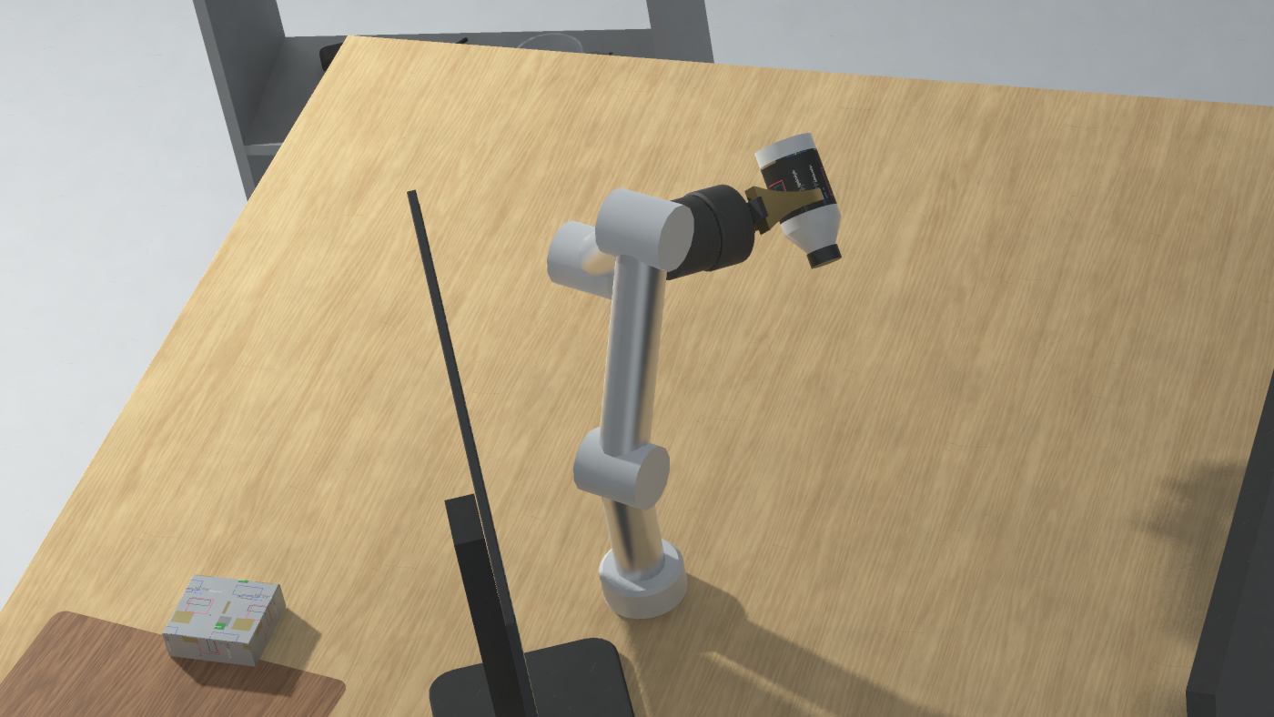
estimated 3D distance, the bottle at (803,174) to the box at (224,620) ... 0.66 meters.
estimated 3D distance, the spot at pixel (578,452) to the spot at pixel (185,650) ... 0.42 meters.
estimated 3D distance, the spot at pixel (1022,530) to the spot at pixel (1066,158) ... 0.53 meters.
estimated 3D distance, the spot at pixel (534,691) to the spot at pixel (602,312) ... 0.52 meters.
